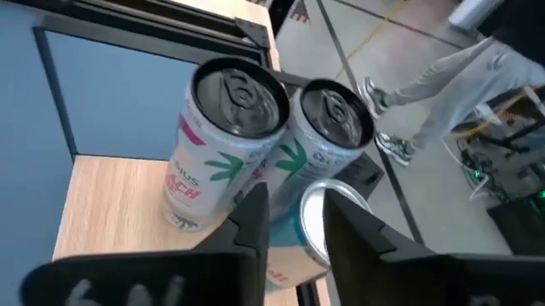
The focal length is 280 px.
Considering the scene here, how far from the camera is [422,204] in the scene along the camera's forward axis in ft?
5.747

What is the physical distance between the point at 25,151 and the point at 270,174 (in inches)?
9.99

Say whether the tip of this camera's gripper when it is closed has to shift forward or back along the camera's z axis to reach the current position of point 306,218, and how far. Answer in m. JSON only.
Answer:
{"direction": "forward", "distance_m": 0.039}

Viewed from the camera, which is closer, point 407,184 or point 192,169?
point 192,169

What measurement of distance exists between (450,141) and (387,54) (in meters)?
0.986

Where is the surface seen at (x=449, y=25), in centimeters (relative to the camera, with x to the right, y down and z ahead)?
(253.8, -187.6, 397.6)

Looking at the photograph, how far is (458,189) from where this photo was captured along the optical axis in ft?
6.588

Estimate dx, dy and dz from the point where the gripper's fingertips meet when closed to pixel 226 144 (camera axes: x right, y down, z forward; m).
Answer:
(-0.034, -0.023, 0.022)

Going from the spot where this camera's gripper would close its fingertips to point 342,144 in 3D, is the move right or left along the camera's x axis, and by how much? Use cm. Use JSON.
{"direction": "right", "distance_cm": 2.8}

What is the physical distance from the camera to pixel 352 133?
168mm

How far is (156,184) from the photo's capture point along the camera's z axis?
0.256 metres

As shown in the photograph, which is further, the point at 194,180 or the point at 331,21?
the point at 331,21

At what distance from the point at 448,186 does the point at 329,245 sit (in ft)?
7.386

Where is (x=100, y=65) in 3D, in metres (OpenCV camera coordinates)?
(-0.113, -0.058, 0.176)

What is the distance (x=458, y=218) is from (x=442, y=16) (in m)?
3.646

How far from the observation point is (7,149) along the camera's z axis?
26.3 centimetres

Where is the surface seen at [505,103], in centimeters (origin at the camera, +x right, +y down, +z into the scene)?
(224.0, -49.7, 265.0)

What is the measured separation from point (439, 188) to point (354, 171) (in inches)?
56.99

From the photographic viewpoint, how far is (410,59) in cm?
278.4

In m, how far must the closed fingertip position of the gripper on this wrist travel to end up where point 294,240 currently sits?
0.051

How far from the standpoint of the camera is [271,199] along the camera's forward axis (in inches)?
8.22

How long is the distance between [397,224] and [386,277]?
1.692m

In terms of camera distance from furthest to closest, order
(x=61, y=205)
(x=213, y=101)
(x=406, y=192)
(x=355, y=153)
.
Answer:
(x=406, y=192)
(x=61, y=205)
(x=355, y=153)
(x=213, y=101)

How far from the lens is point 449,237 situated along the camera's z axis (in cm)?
168.4

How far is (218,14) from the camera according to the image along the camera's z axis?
1.520 feet

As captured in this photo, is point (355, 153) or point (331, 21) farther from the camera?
point (331, 21)

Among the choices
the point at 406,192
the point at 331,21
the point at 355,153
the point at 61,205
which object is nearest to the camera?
the point at 355,153
